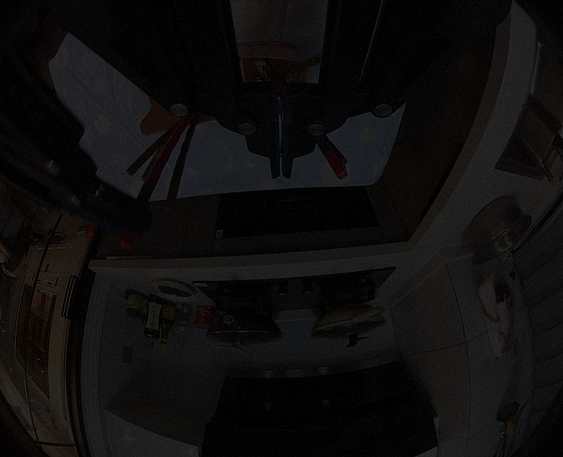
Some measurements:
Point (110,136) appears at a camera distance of 31.1cm.
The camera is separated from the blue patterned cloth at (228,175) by 41.8cm.
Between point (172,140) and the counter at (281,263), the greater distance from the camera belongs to the counter at (281,263).
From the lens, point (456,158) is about 36.4cm away.
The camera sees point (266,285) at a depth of 76.9cm.
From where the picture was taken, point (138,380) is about 79.6cm away.
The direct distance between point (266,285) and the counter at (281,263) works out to 16.7cm.
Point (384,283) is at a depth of 85.2cm.
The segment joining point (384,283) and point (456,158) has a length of 63.5cm.
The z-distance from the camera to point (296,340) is 102.4cm.
